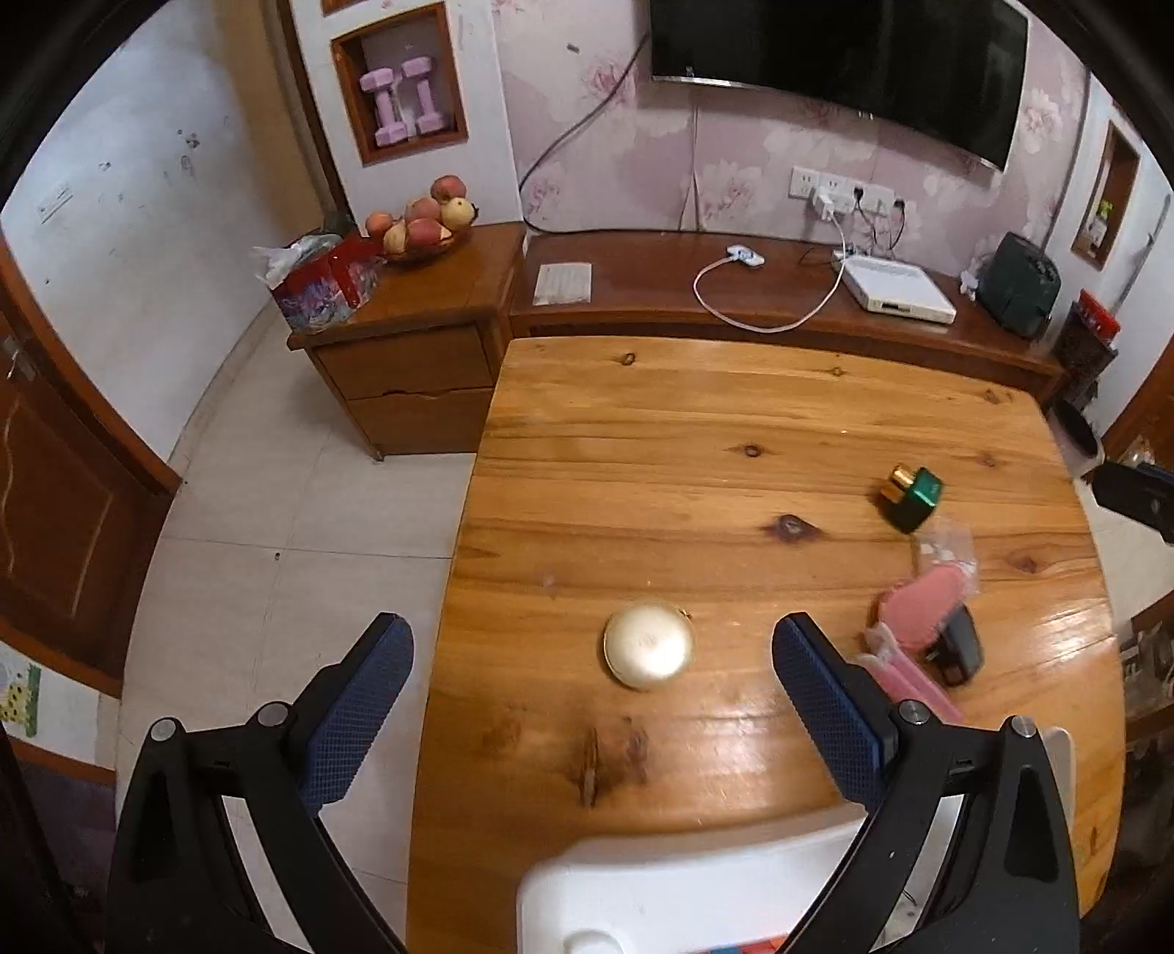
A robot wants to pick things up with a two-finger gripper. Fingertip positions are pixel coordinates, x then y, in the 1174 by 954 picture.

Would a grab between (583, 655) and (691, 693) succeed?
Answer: No

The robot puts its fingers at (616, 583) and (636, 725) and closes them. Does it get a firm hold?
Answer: Yes

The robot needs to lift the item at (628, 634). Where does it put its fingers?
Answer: [[588, 630], [708, 667]]

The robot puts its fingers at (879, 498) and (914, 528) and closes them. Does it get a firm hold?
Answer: No

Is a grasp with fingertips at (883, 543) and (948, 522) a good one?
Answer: No

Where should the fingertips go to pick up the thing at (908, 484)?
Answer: [[869, 473], [934, 529]]

